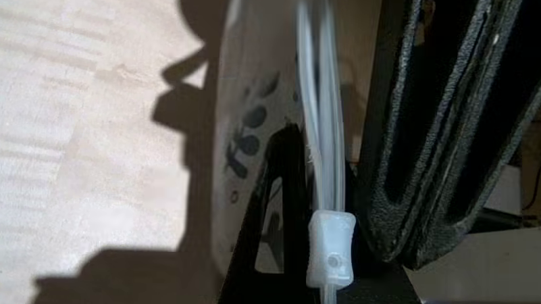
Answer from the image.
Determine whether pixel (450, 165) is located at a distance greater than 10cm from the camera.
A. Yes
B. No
B
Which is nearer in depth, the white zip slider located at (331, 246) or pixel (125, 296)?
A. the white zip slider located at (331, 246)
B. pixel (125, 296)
A
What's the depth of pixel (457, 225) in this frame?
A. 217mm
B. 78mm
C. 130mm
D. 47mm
B
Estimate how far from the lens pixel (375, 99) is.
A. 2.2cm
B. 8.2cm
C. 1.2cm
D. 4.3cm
B
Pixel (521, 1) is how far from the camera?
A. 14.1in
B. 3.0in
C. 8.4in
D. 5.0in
B
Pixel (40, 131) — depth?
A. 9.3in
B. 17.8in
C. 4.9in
A
